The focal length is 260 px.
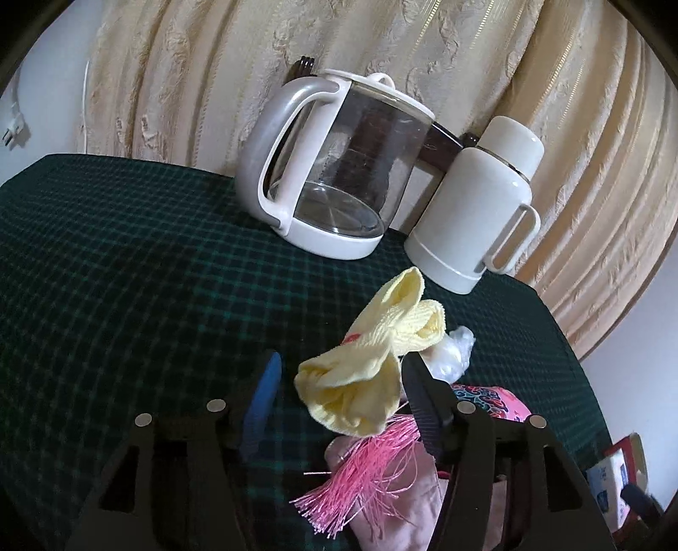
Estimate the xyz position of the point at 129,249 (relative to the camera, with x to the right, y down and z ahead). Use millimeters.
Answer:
(-184, -33, 172)

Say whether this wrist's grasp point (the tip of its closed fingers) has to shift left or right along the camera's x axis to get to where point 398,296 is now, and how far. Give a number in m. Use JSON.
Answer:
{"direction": "right", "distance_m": 0.036}

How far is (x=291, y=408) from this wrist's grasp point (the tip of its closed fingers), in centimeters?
5.0

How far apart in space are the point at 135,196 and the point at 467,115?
611 millimetres

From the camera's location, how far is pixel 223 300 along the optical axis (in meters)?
0.182

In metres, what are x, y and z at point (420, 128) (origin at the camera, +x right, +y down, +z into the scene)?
(0.082, -0.160, 0.220)

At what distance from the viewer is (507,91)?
353 mm

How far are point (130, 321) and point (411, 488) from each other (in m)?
0.203

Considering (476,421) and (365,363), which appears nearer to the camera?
(476,421)

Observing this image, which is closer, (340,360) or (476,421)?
(476,421)

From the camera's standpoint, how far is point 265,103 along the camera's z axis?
339mm

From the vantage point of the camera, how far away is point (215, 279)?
193 millimetres

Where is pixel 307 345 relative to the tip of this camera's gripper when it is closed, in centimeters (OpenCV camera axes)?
(-2.3, 0.7, 5.4)

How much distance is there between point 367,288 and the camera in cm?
26.2

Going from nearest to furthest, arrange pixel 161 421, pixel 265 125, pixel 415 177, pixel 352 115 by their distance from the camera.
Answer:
pixel 161 421 → pixel 265 125 → pixel 352 115 → pixel 415 177

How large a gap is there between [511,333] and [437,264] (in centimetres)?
16.0

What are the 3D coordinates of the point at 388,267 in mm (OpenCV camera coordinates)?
(58, -23, 309)

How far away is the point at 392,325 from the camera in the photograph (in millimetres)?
139

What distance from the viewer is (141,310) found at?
144mm

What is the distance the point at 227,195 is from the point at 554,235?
2.633 ft

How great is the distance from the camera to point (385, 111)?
0.195 meters

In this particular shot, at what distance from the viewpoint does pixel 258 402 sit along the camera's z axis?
0.265ft

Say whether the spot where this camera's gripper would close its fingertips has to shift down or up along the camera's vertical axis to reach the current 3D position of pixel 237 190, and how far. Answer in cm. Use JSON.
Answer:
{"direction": "up", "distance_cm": 11.2}

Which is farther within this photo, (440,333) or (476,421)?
(440,333)

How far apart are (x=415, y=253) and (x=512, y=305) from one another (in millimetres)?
228

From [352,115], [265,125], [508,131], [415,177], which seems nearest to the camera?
[265,125]

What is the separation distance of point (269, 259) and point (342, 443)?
170 millimetres
